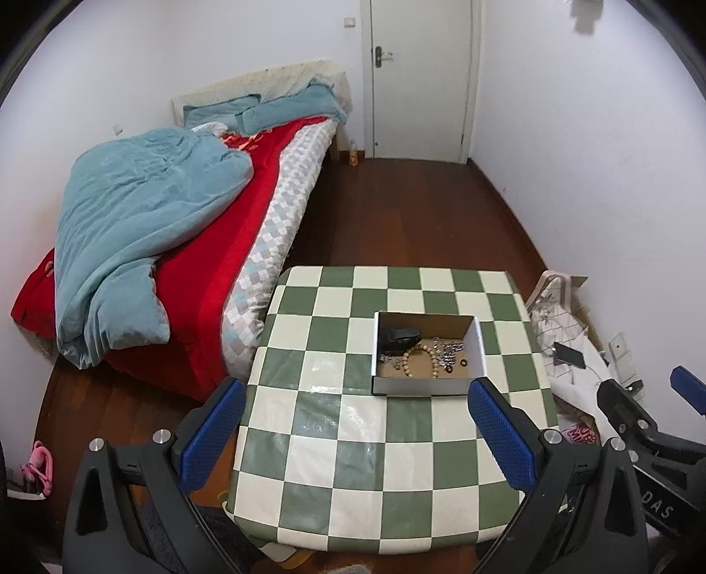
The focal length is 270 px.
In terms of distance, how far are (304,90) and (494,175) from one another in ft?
5.175

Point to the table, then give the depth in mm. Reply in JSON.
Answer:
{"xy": [309, 442], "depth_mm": 382}

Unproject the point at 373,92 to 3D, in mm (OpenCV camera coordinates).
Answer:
(148, -1665, 1709)

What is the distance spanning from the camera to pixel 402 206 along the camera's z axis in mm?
1638

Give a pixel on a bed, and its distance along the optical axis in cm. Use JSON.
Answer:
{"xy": [177, 247], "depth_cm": 62.0}

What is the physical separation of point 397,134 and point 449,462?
2364 mm

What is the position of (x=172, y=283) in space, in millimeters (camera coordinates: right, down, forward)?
(-433, -37, 535)

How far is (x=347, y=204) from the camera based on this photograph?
5.451ft

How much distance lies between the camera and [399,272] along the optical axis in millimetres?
617

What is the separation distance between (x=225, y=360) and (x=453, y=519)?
526mm

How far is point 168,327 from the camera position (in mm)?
471

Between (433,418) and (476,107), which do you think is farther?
(476,107)

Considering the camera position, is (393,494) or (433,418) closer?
(393,494)

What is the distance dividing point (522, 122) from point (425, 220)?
36.19 inches

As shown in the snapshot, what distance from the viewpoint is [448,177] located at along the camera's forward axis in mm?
1945

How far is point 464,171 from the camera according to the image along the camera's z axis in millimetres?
2054

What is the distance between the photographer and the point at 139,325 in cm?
42.3

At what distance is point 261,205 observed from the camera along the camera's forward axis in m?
0.775

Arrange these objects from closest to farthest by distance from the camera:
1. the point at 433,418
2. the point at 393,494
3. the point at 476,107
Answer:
the point at 393,494 → the point at 433,418 → the point at 476,107
